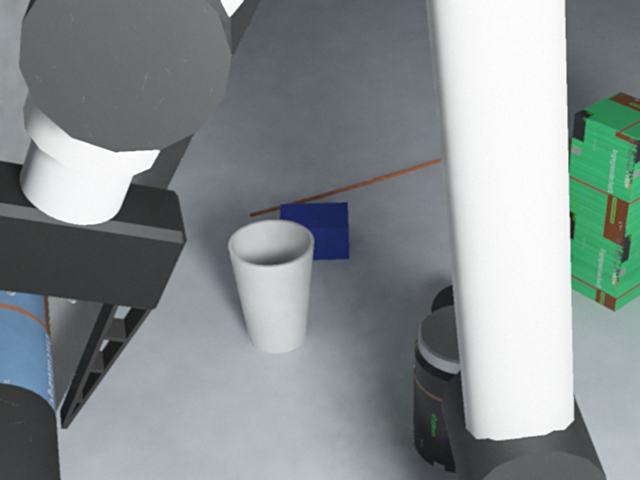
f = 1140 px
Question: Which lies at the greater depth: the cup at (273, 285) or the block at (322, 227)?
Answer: block

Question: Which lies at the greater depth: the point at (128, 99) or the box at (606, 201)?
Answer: box at (606, 201)

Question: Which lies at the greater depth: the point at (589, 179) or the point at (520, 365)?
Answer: point at (589, 179)

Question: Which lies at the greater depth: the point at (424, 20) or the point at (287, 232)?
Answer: point at (424, 20)

